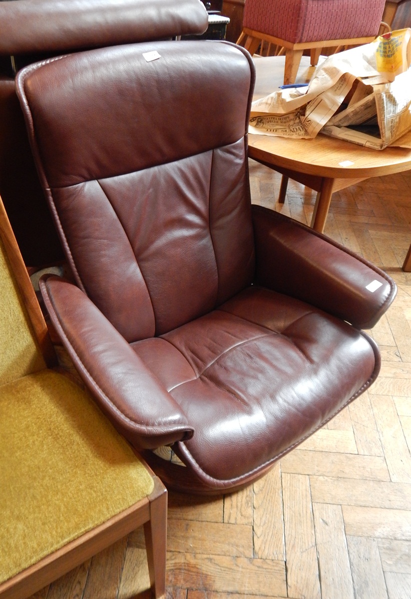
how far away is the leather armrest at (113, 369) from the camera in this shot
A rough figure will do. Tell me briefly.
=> The depth is 1.3 m.
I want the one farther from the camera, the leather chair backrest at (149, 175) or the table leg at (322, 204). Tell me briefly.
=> the table leg
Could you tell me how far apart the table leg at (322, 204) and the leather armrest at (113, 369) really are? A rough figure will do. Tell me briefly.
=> Just about 0.9 m.
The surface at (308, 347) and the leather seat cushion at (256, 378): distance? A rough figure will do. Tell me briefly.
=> I'd say 0.2 m.
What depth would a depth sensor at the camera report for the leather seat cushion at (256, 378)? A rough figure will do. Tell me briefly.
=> Estimated at 1.5 m.
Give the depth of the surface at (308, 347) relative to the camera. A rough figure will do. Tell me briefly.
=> About 1.6 m.
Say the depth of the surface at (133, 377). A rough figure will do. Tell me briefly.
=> That's 1.3 m.
